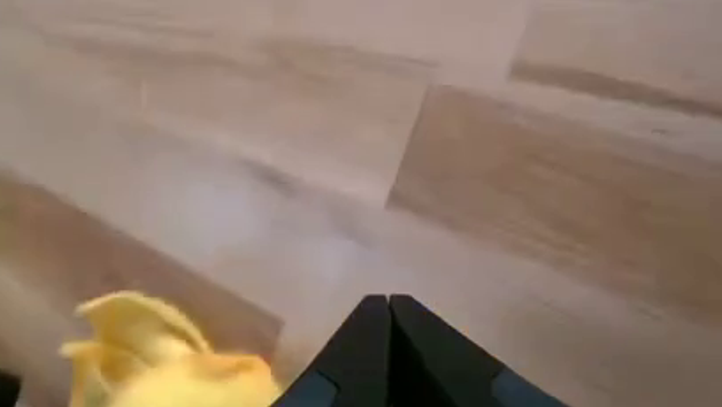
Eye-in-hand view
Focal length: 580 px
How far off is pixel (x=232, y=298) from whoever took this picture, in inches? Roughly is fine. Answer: Relative to the camera, pixel (x=232, y=298) sits at a depth of 7 inches.
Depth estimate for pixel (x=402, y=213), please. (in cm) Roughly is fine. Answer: The camera sees pixel (x=402, y=213) at a depth of 16 centimetres.
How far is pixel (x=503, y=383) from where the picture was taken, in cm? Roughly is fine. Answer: In this image, the depth of pixel (x=503, y=383) is roughly 7 centimetres.
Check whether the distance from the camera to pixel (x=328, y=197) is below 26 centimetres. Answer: yes
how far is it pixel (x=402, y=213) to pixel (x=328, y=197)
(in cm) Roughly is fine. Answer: Going straight from pixel (x=402, y=213) to pixel (x=328, y=197) covers 3 centimetres.
